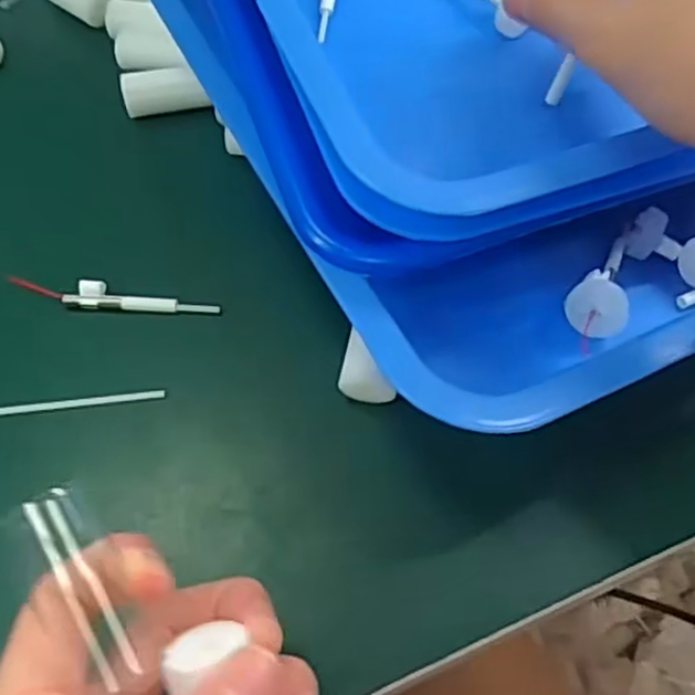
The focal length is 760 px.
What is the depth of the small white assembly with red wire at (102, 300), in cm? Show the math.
Edges: (35, 293), (219, 305)
True size ≈ 7.3 cm
Size in the image = √((219 − 35)² + (305 − 293)²) = 184 px
Depth = focal length × true size / size in the image = 760 × 7.3 / 184 = 30.2 cm
